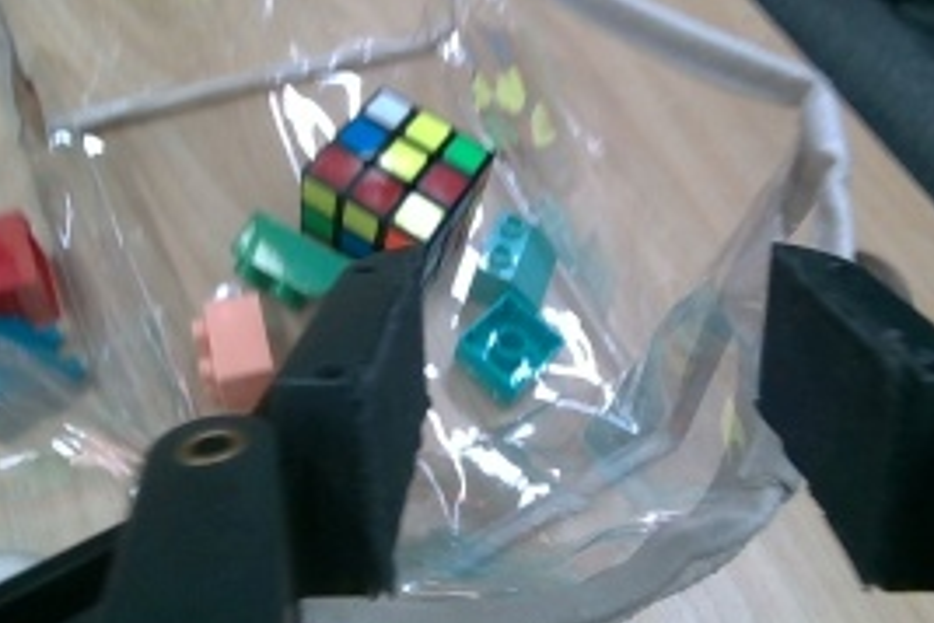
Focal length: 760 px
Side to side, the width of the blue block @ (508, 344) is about 1.3 in.
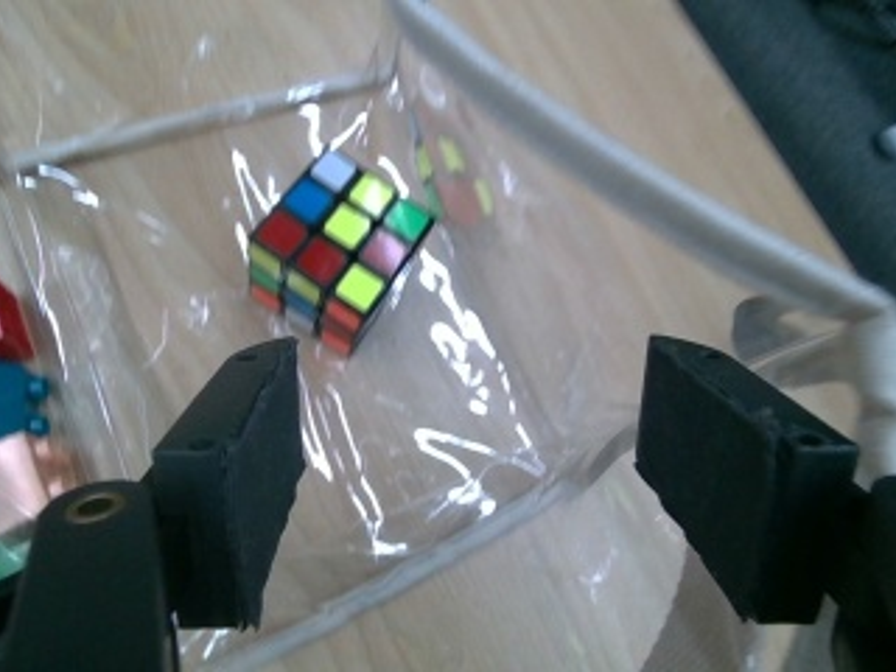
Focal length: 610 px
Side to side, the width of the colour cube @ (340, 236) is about 2.1 in.
